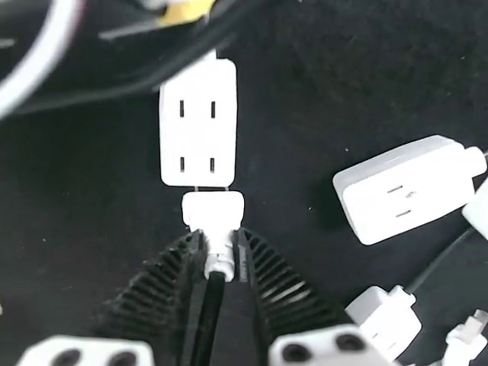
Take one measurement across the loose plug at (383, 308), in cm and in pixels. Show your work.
Physical size ≈ 3.7 cm
Opposite edges: (366, 290), (413, 340)
Apparent size = √((413 - 366)² + (340 - 290)²) = 69 px
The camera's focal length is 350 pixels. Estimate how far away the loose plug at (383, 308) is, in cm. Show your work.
Depth = focal length × physical size / apparent size = 350 × 3.7 / 69 = 18.8 cm
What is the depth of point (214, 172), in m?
0.141
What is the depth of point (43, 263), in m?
0.190
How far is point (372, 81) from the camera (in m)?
0.137
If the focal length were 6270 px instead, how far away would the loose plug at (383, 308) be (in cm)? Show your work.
Depth = focal length × physical size / apparent size = 6270 × 3.7 / 69 = 336.2 cm
